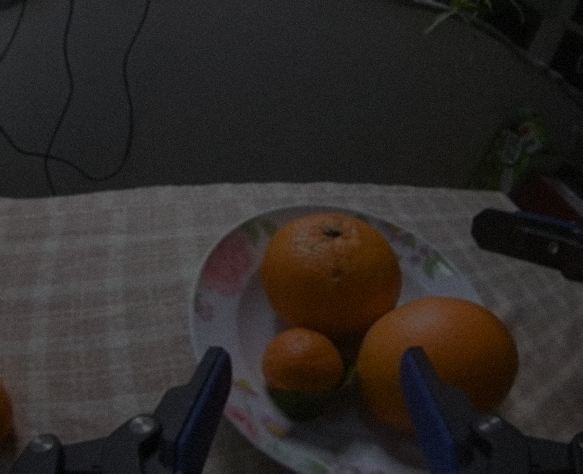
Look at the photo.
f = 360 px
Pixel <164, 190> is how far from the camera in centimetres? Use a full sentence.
Relative to the camera, pixel <164, 190> sits at a depth of 27 cm.
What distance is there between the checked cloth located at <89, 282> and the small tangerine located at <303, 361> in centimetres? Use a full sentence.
The Euclidean distance from the checked cloth located at <89, 282> to the small tangerine located at <303, 361> measures 14 cm.
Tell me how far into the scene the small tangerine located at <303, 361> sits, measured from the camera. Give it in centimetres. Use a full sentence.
The photo places the small tangerine located at <303, 361> at a depth of 14 cm.
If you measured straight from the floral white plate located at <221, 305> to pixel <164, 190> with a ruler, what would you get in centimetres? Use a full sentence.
A straight line from the floral white plate located at <221, 305> to pixel <164, 190> would be 14 cm long.
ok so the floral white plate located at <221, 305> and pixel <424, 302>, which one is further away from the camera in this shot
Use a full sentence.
Measured from the camera, the farther of the floral white plate located at <221, 305> and pixel <424, 302> is the floral white plate located at <221, 305>.
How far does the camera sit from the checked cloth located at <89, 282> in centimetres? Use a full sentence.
The depth of the checked cloth located at <89, 282> is 20 cm.
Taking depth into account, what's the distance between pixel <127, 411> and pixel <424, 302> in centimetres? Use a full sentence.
In the real scene, pixel <127, 411> and pixel <424, 302> are separated by 15 cm, point to point.
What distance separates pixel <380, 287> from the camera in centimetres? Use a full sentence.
Along the camera's viewing axis, pixel <380, 287> is 17 cm out.
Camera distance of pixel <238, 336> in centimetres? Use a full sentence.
From the lens, pixel <238, 336> is about 17 cm away.
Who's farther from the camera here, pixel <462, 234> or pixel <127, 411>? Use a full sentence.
Between pixel <462, 234> and pixel <127, 411>, the one lying at greater depth is pixel <462, 234>.
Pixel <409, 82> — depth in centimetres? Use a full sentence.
Pixel <409, 82> has a depth from the camera of 60 cm.
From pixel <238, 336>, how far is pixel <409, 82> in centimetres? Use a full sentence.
Pixel <409, 82> lies at a distance from pixel <238, 336> of about 60 cm.
